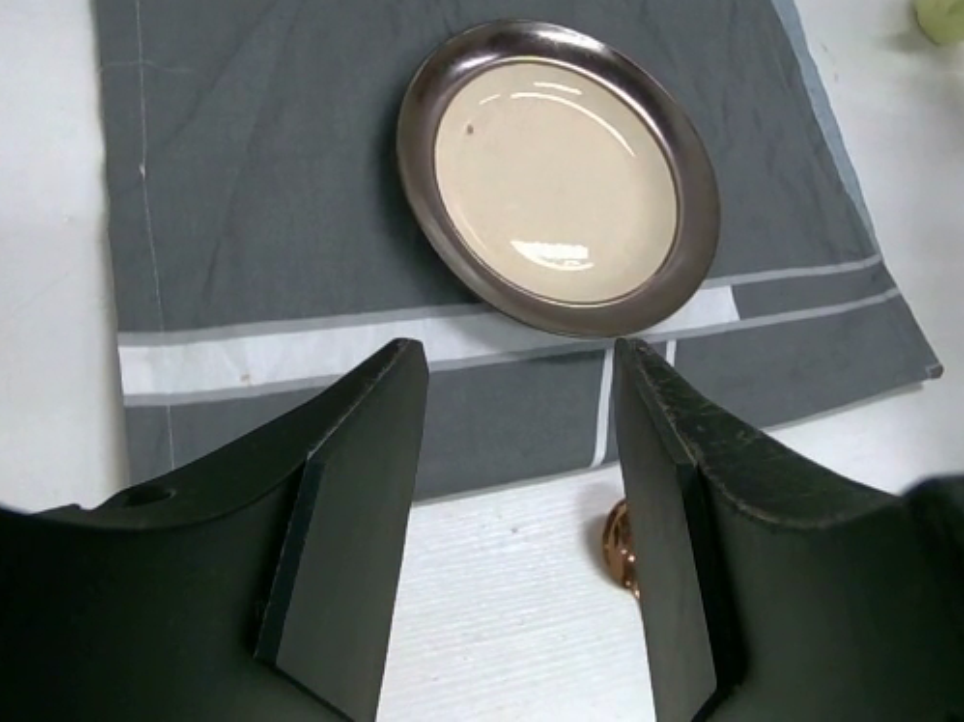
(1) How far forward, along the gripper's axis, is the plate at (559, 180) from the tips of the jaws?
Solution: About 27.3 centimeters.
(2) The plate at (559, 180): left or right of the hand?
Solution: Right.
